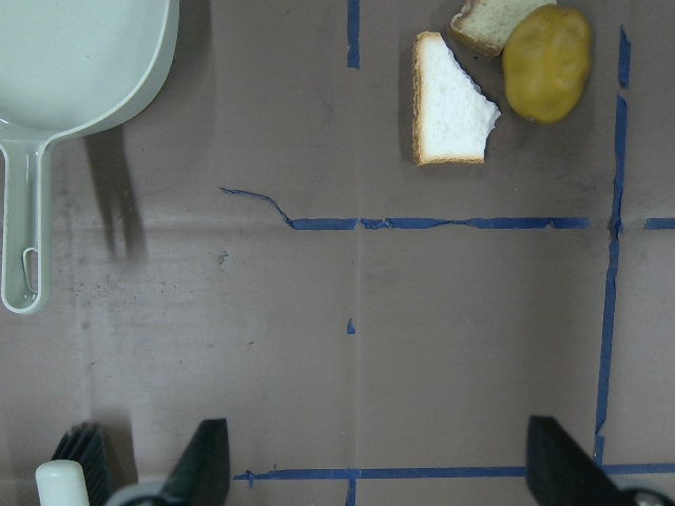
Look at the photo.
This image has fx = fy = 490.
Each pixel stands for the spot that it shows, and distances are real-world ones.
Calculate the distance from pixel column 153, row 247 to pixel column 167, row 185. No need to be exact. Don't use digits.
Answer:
Fifty-seven millimetres.
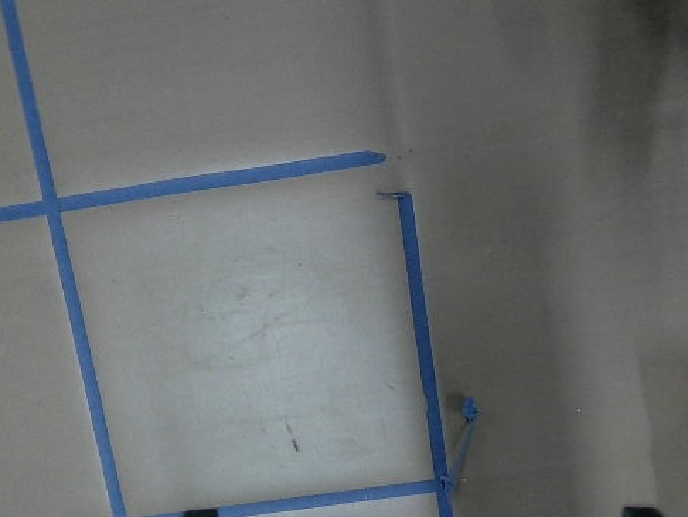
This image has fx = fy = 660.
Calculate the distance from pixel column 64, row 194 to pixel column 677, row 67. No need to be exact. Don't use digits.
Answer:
Four hundred sixteen millimetres.
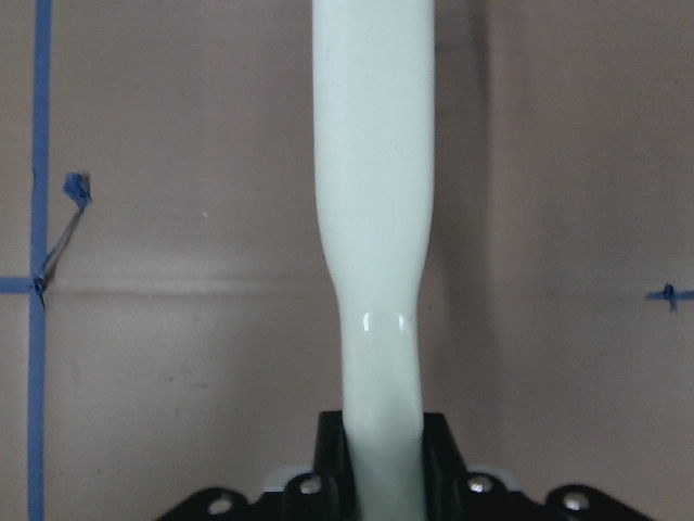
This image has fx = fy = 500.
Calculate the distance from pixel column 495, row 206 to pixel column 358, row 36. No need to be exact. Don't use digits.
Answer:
One hundred eighty-four millimetres.
